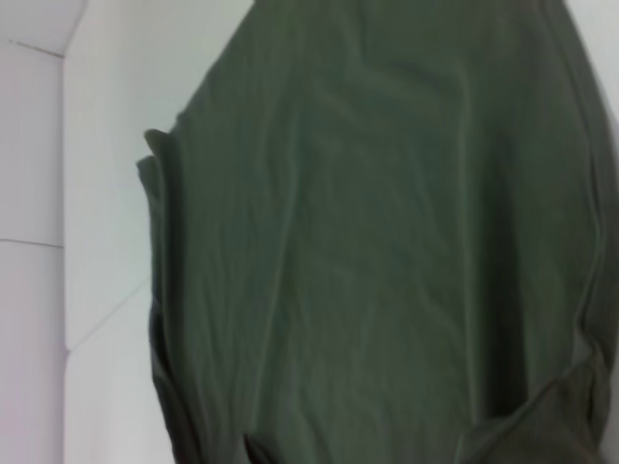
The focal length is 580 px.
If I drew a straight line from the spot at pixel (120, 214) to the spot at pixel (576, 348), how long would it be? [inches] 25.6 in
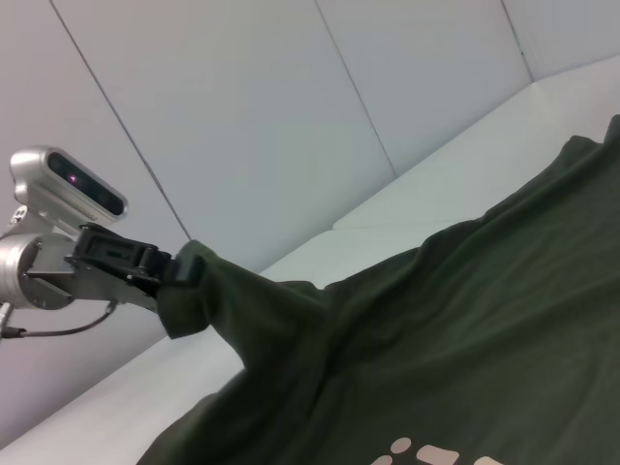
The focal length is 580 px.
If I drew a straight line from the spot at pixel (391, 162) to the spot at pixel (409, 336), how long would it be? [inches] 24.3 in
